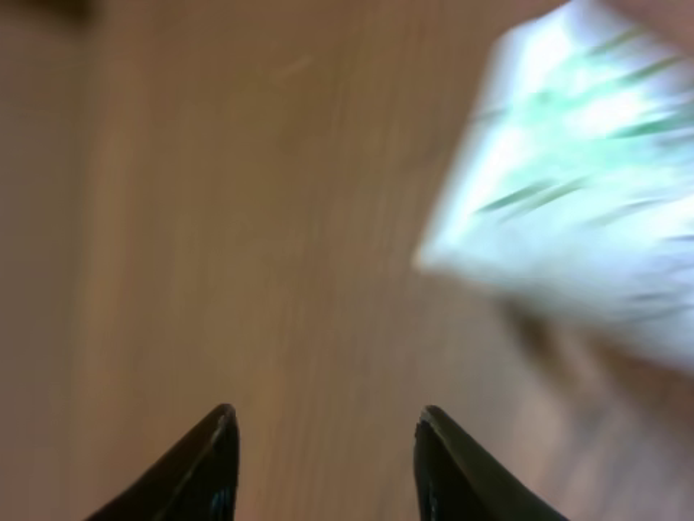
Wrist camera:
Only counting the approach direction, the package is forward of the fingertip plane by 6 centimeters.
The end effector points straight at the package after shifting 8 centimeters to the right and 3 centimeters up.
